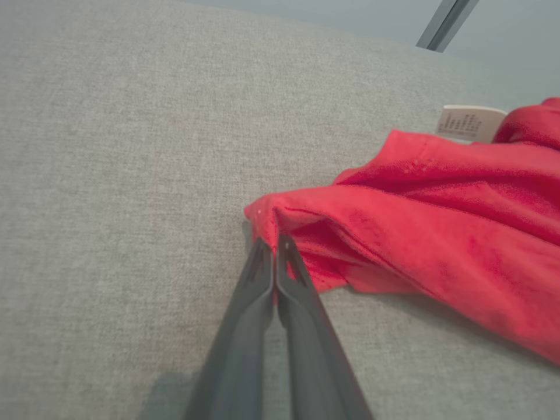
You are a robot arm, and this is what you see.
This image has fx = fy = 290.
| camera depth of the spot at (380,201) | 10 cm |
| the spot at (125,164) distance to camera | 13 cm |
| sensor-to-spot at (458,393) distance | 10 cm |
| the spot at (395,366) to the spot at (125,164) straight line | 14 cm |
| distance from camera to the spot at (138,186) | 12 cm |
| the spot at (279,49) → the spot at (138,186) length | 16 cm |
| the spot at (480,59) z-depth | 61 cm |
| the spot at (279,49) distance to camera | 22 cm |
